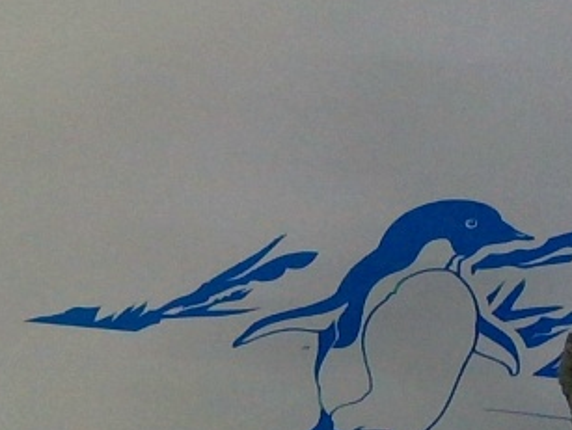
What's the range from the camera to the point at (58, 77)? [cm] Approximately 23.4 cm.
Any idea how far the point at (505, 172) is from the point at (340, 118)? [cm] Roughly 5.7 cm.
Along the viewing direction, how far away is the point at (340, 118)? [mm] Roughly 240 mm from the viewpoint.
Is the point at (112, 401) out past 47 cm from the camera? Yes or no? No
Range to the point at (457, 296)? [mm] Approximately 277 mm.
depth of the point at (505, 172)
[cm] 25.0 cm or so.
